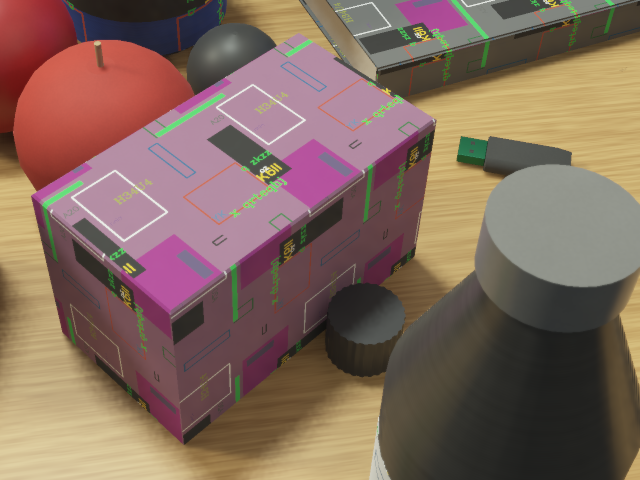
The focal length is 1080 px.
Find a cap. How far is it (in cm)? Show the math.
Location: (363, 328)
Endpoints: (357, 375), (370, 284)
Apparent size = √((370 − 357)² + (375 − 284)²) = 92 px
Actual size ≈ 3.3 cm
Depth = focal length × actual size ÷ apparent size = 1080 × 3.3 ÷ 92 = 38.7 cm
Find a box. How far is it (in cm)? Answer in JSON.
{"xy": [234, 228], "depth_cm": 33.6}
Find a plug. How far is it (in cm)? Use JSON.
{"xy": [509, 154], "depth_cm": 45.9}
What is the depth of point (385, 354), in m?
0.383
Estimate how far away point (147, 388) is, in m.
0.363
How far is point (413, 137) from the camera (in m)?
0.368
